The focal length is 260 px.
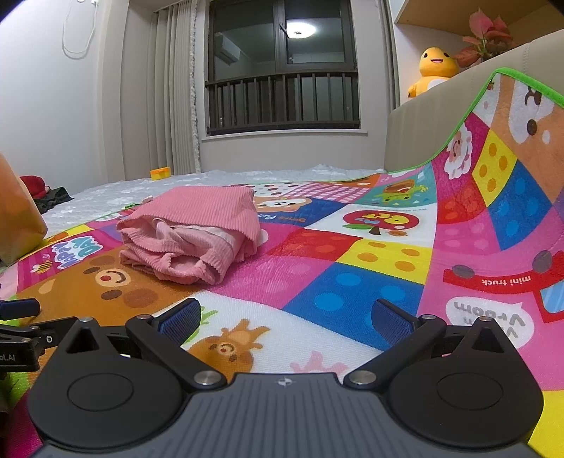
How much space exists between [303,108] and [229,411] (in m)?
2.39

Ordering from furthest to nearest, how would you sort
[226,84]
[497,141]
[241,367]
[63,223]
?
1. [226,84]
2. [63,223]
3. [497,141]
4. [241,367]

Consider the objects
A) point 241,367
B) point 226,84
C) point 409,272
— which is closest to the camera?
point 241,367

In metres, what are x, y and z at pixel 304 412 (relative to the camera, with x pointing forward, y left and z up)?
(0.045, -0.003, -0.034)

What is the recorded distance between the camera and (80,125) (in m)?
1.35

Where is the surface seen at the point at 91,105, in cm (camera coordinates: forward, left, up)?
(139.9, 149.9, 104.6)

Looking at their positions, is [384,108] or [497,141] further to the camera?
[384,108]

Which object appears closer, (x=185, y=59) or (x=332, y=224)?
(x=332, y=224)

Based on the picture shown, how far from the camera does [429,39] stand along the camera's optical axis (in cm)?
93.6

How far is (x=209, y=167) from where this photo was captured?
91.22 inches

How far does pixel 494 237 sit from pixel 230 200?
14.05 inches

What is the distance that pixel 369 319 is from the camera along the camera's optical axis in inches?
7.48

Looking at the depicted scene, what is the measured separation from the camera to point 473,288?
206 millimetres

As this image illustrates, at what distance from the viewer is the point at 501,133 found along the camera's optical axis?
0.900ft

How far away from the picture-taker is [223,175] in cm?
116.7

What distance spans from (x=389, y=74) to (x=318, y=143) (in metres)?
0.84

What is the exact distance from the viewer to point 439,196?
45.6cm

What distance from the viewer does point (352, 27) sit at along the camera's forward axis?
163.8 cm

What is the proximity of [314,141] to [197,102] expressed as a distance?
3.815ft

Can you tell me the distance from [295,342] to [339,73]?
90.80 inches

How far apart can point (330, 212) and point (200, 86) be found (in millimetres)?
2272

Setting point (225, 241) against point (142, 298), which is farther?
point (225, 241)

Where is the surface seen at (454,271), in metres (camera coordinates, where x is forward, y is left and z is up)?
(0.240, -0.178, -0.031)
